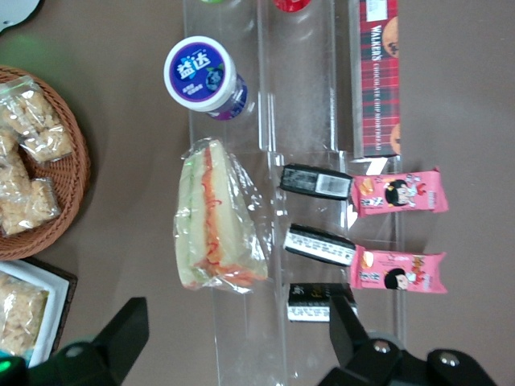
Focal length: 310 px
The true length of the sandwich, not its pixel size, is fourteen centimetres.
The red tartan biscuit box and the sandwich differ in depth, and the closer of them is the sandwich.
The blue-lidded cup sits twenty-four centimetres from the camera.
